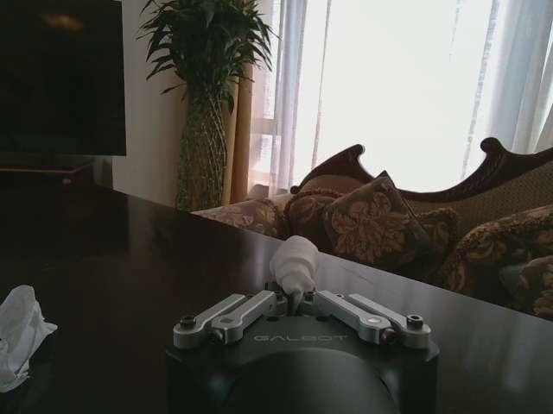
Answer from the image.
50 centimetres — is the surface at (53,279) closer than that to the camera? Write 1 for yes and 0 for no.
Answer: 1
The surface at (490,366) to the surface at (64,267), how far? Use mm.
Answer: My estimate is 384 millimetres.
